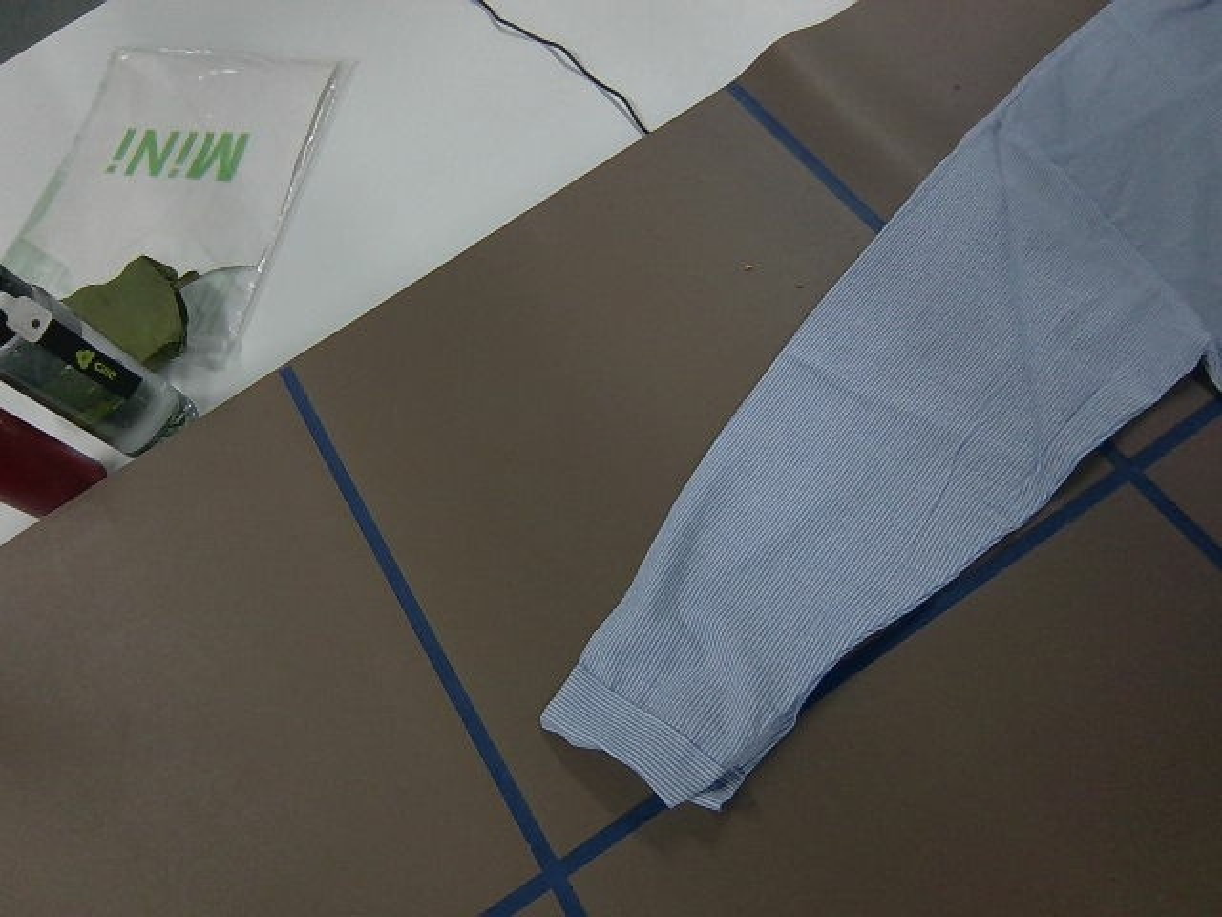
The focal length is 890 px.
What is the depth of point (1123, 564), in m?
0.498
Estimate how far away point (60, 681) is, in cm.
58.5
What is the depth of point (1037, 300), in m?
0.567
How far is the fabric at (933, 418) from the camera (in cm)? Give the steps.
Real size ≈ 18.5 cm
Edge pixels: (823, 304), (1028, 515)
Size in pixels = sqrt((1028 - 823)^2 + (515 - 304)^2) = 294 px
Depth = focal length * real size / size in pixels = 890 * 18.5 / 294 = 56.0 cm
